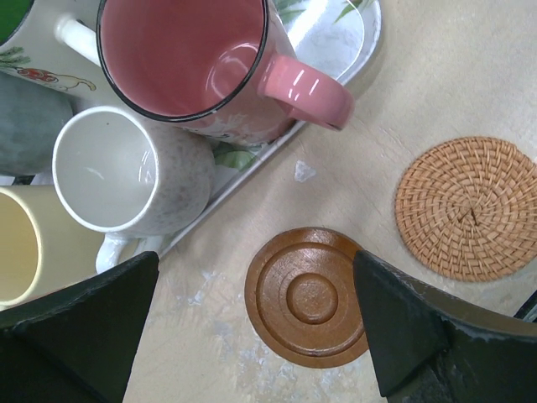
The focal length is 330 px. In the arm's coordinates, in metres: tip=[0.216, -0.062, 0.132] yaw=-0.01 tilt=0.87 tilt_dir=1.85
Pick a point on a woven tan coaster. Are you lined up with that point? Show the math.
Woven tan coaster: pixel (467, 208)
Where the gripper would land if lowered vertically: (304, 236)
Error right in the picture ~ 0.114 m
Error up in the picture ~ 0.023 m
Picture right, in the arm's axes = (cos(yaw), sin(yaw)) = (cos(-0.01), sin(-0.01)) = (1.000, -0.010)
Picture up, in the arm's axes = (-sin(yaw), cos(yaw)) = (0.010, 1.000)
Move = error right * picture right + error up * picture up = 0.114 * (1.000, -0.010) + 0.023 * (0.010, 1.000) = (0.114, 0.022) m
Target = tip + move = (0.216, -0.062) + (0.114, 0.022) = (0.330, -0.040) m
Distance to move = sqrt(0.114**2 + 0.022**2) = 0.116 m
Lined up (within 0.02 m)? 0.116 >= 0.02, so no
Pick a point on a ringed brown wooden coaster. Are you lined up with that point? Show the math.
Ringed brown wooden coaster: pixel (312, 295)
Where the gripper would land if lowered vertically: (304, 236)
Error right in the picture ~ 0.006 m
Error up in the picture ~ -0.046 m
Picture right, in the arm's axes = (cos(yaw), sin(yaw)) = (cos(-0.01), sin(-0.01)) = (1.000, -0.010)
Picture up, in the arm's axes = (-sin(yaw), cos(yaw)) = (0.010, 1.000)
Move = error right * picture right + error up * picture up = 0.006 * (1.000, -0.010) + (-0.046) * (0.010, 1.000) = (0.006, -0.046) m
Target = tip + move = (0.216, -0.062) + (0.006, -0.046) = (0.222, -0.108) m
Distance to move = sqrt(0.006**2 + (-0.046)**2) = 0.046 m
Lined up (within 0.02 m)? 0.046 >= 0.02, so no
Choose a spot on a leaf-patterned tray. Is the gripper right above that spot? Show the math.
Leaf-patterned tray: pixel (336, 34)
Where the gripper would land if lowered vertically: (304, 236)
Error right in the picture ~ 0.023 m
Error up in the picture ~ 0.153 m
Picture right, in the arm's axes = (cos(yaw), sin(yaw)) = (cos(-0.01), sin(-0.01)) = (1.000, -0.010)
Picture up, in the arm's axes = (-sin(yaw), cos(yaw)) = (0.010, 1.000)
Move = error right * picture right + error up * picture up = 0.023 * (1.000, -0.010) + 0.153 * (0.010, 1.000) = (0.025, 0.153) m
Target = tip + move = (0.216, -0.062) + (0.025, 0.153) = (0.241, 0.091) m
Distance to move = sqrt(0.025**2 + 0.153**2) = 0.155 m
Lined up (within 0.02 m)? 0.155 >= 0.02, so no
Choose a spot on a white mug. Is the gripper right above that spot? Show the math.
White mug: pixel (117, 172)
Where the gripper would land if lowered vertically: (304, 236)
Error right in the picture ~ -0.139 m
Error up in the picture ~ 0.049 m
Picture right, in the arm's axes = (cos(yaw), sin(yaw)) = (cos(-0.01), sin(-0.01)) = (1.000, -0.010)
Picture up, in the arm's axes = (-sin(yaw), cos(yaw)) = (0.010, 1.000)
Move = error right * picture right + error up * picture up = -0.139 * (1.000, -0.010) + 0.049 * (0.010, 1.000) = (-0.139, 0.050) m
Target = tip + move = (0.216, -0.062) + (-0.139, 0.050) = (0.077, -0.012) m
Distance to move = sqrt((-0.139)**2 + 0.050**2) = 0.148 m
Lined up (within 0.02 m)? 0.148 >= 0.02, so no
